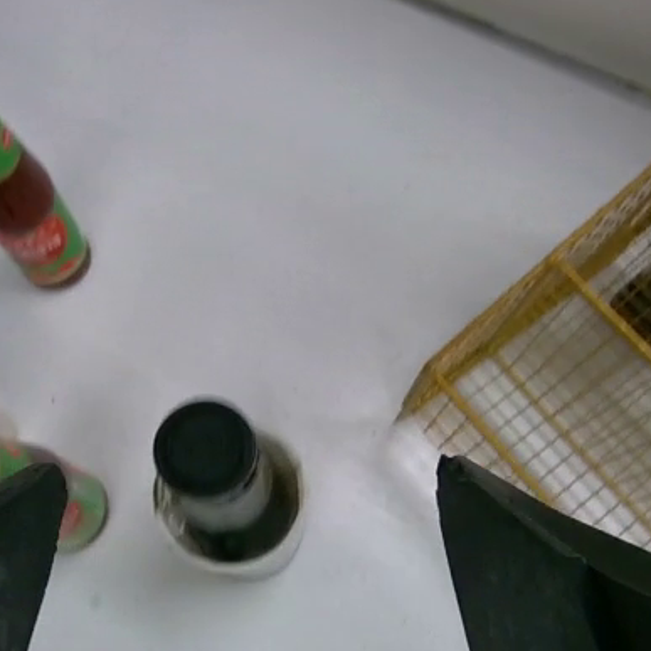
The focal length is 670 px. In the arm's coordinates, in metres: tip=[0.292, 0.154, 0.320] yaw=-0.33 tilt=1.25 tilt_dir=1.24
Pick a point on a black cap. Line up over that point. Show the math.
Black cap: pixel (204, 444)
Where the gripper would land: (266, 549)
Gap right in the picture ≈ -0.017 m
Gap up in the picture ≈ 0.021 m
Picture right, in the arm's axes = (cos(yaw), sin(yaw)) = (cos(-0.33), sin(-0.33)) = (0.946, -0.324)
Picture up, in the arm's axes = (-sin(yaw), cos(yaw)) = (0.324, 0.946)
Move = gap right × picture right + gap up × picture up = -0.017 × (0.946, -0.324) + 0.021 × (0.324, 0.946) = (-0.009, 0.025) m
New position = tip + move = (0.292, 0.154) + (-0.009, 0.025) = (0.283, 0.179) m
Distance to move = √((-0.009)² + 0.025²) = 0.027 m
Lined up before moving (within 0.02 m)? 0.027 ≥ 0.02, so no
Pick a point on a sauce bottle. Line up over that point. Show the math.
Sauce bottle: pixel (9, 189)
Where the gripper would land: (266, 549)
Gap right in the picture ≈ -0.150 m
Gap up in the picture ≈ 0.214 m
Picture right, in the arm's axes = (cos(yaw), sin(yaw)) = (cos(-0.33), sin(-0.33)) = (0.946, -0.324)
Picture up, in the arm's axes = (-sin(yaw), cos(yaw)) = (0.324, 0.946)
Move = gap right × picture right + gap up × picture up = -0.150 × (0.946, -0.324) + 0.214 × (0.324, 0.946) = (-0.073, 0.251) m
New position = tip + move = (0.292, 0.154) + (-0.073, 0.251) = (0.219, 0.405) m
Distance to move = √((-0.073)² + 0.251²) = 0.261 m
Lined up before moving (within 0.02 m)? 0.261 ≥ 0.02, so no
